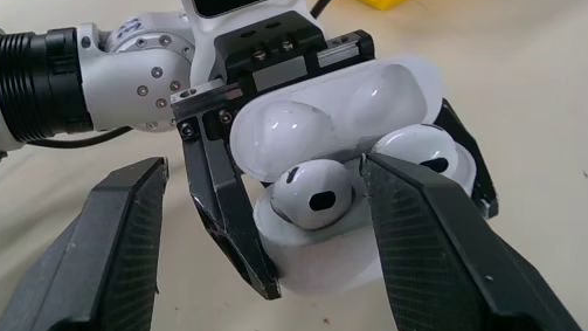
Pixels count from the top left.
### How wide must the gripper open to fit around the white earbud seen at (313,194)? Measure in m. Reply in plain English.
0.020 m, roughly.

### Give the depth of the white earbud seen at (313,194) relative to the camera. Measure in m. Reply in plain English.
Maybe 0.113 m.

